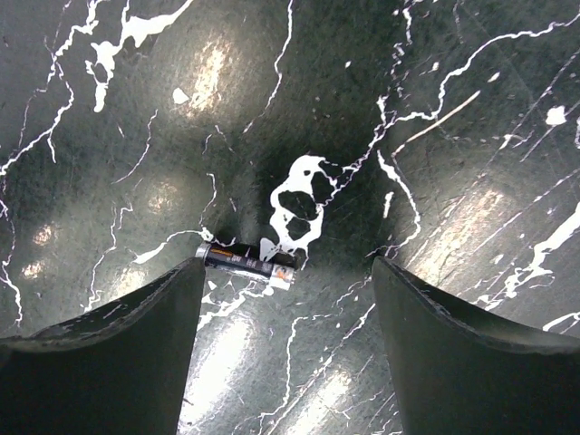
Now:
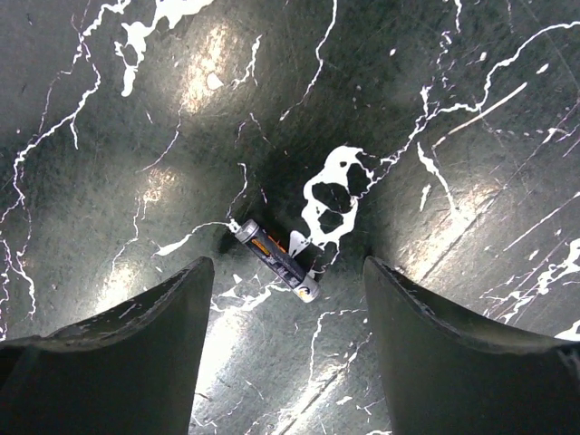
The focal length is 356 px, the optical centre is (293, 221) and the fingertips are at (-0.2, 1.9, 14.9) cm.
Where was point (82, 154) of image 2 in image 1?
[59, 167]
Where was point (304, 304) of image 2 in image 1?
[277, 309]
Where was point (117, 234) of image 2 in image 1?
[96, 243]
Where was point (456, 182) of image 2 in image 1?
[417, 188]
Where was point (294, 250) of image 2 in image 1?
[264, 257]
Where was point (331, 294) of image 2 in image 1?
[303, 300]
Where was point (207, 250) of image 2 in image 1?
[181, 258]
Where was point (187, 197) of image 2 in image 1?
[160, 206]
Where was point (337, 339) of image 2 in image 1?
[312, 344]
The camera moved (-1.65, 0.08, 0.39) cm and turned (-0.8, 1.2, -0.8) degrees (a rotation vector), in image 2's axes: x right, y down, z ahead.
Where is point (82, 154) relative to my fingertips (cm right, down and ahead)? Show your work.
Same point in image 1: (59, 167)
Lens distortion: small
Corrected for the turn = (59, 167) rotated by (0.8, -1.2, 0.8) degrees = (48, 158)
Shift in x = 48 − 82 = -34 px
Pixels from centre = 48 − 293 = -245 px
Depth = (focal length × move right − pixels from centre × move ahead) / shift = (356 × (-1.65) − (-245) × 0.39) / (-34) = (-587.4 − (-95.55)) / (-34) = -491.85 / (-34) = 14.5 cm
Right of the camera = (x − centre x) × depth / focal length = (82 − 293) × 14.5 / 356 = -8.6 cm
Down from the camera = (y − centre y) × depth / focal length = (154 − 221) × 14.5 / 356 = -2.7 cm
From the fingertips = (right, down, depth) − fingertips = (-8.6, -2.7, 14.5) − (-0.2, 1.9, 14.9) = (-8.4, -4.6, -0.4) cm
If I closed now, would that point be between the fingertips? no
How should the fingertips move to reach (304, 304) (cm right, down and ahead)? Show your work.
Same point in image 1: (277, 309)
Lens distortion: small
Corrected for the turn = (277, 309) rotated by (0.8, -1.2, 0.8) degrees = (268, 304)
Shift in x = 268 − 304 = -36 px
Pixels from centre = 268 − 293 = -25 px
Depth = (focal length × move right − pixels from centre × move ahead) / shift = (356 × (-1.65) − (-25) × 0.39) / (-36) = (-587.4 − (-9.75)) / (-36) = -577.65 / (-36) = 16.0 cm
Right of the camera = (x − centre x) × depth / focal length = (304 − 293) × 16.0 / 356 = 0.5 cm
Down from the camera = (y − centre y) × depth / focal length = (304 − 221) × 16.0 / 356 = 3.7 cm
From the fingertips = (right, down, depth) − fingertips = (0.5, 3.7, 16.0) − (-0.2, 1.9, 14.9) = (0.7, 1.8, 1.1) cm
If I closed now, would that point be between the fingertips? no
